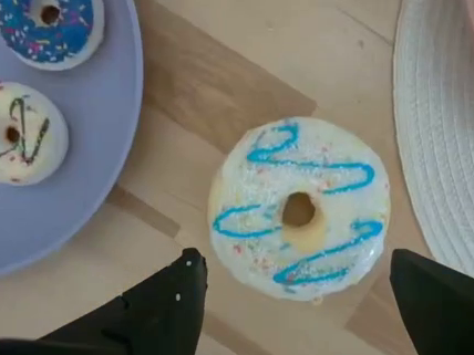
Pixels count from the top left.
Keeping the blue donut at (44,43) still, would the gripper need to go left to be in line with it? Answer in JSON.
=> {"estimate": true}
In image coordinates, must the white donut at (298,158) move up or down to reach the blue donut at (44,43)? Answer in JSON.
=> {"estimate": "up"}
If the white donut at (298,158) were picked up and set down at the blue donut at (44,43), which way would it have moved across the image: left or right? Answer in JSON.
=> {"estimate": "left"}
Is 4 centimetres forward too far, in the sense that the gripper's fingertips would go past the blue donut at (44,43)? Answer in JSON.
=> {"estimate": false}
